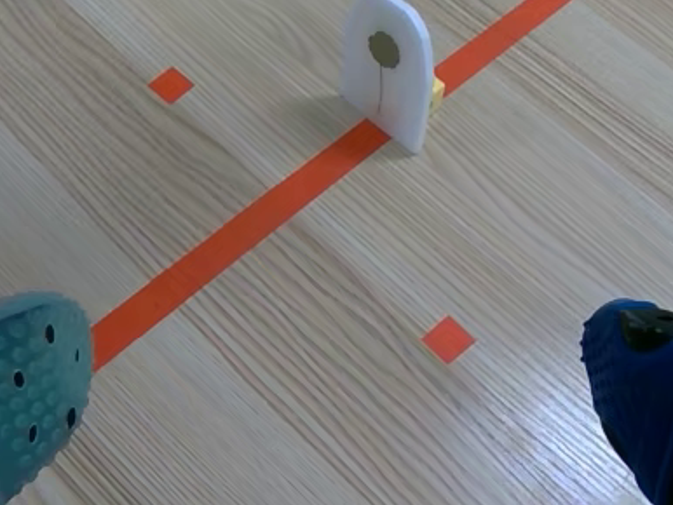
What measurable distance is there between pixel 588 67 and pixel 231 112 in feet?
0.73

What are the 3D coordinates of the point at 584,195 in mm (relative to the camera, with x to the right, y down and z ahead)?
(141, -32, 379)

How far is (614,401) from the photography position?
0.10 meters

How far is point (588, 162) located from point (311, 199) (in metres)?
0.16

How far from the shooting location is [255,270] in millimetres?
354

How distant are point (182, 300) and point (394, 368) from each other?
0.364 feet

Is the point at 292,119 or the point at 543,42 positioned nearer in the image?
the point at 292,119

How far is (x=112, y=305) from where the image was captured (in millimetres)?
345

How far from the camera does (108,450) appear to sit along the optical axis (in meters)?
0.31

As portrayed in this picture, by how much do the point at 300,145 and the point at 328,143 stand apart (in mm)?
16

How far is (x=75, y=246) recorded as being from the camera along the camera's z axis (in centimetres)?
36.1

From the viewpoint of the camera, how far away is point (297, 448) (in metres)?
0.31

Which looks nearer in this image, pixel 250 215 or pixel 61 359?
pixel 61 359

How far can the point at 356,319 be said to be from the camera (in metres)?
0.34

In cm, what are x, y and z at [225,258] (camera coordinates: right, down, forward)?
(-5.6, 0.4, 35.8)

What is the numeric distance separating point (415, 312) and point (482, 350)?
0.04 m

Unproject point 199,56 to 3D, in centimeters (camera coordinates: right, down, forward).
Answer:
(-8.0, -11.5, 42.2)

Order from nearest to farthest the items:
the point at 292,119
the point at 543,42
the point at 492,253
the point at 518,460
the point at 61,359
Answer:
1. the point at 61,359
2. the point at 518,460
3. the point at 492,253
4. the point at 292,119
5. the point at 543,42

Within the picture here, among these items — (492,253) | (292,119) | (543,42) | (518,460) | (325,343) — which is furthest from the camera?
(543,42)

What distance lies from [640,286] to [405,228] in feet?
0.43

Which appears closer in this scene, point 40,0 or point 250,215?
point 250,215

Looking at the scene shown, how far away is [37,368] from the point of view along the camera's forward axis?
105 millimetres

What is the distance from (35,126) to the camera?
396 mm
